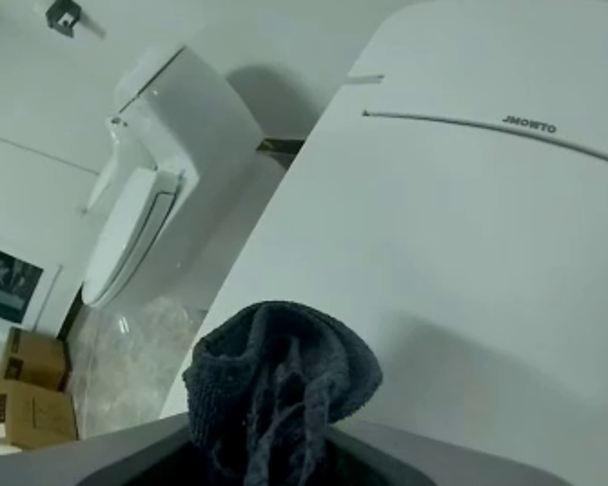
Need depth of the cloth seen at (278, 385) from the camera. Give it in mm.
~81 mm

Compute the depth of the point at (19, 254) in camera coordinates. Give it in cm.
~154 cm

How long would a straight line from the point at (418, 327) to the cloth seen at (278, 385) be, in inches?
~4 in

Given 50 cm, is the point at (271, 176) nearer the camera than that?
No

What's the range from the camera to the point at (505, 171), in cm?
~15 cm

